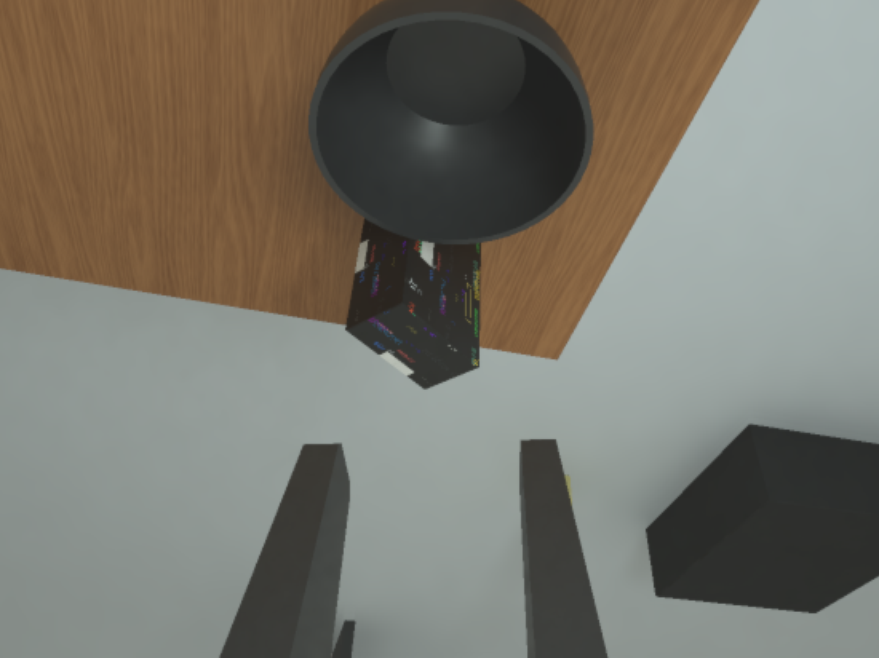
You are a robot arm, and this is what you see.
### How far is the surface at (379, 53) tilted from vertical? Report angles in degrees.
About 44°

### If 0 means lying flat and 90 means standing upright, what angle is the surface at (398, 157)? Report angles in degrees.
About 62°

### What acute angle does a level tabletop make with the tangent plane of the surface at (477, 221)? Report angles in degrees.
About 86°

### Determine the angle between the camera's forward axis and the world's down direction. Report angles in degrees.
About 51°

